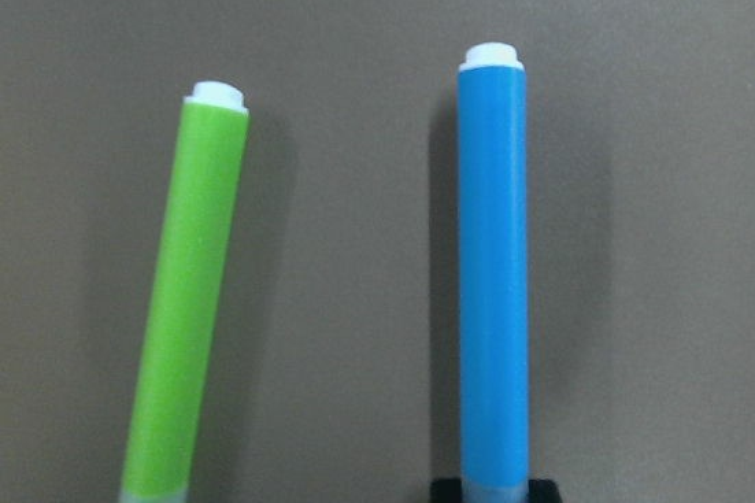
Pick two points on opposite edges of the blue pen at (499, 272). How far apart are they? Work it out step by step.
Real size ~ 1.5 cm
Opposite edges: (460, 273), (525, 272)
Apparent size = sqrt((525 - 460)**2 + (273 - 272)**2) = 65 px
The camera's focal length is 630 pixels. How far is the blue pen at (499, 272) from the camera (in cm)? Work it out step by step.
Distance = focal length * real size / apparent size = 630 * 1.5 / 65 = 14.5 cm
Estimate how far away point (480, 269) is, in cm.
14.1
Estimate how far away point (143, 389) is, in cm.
14.8
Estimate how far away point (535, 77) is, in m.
0.167
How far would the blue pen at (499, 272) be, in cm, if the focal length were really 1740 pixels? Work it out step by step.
Distance = focal length * real size / apparent size = 1740 * 1.5 / 65 = 40.2 cm
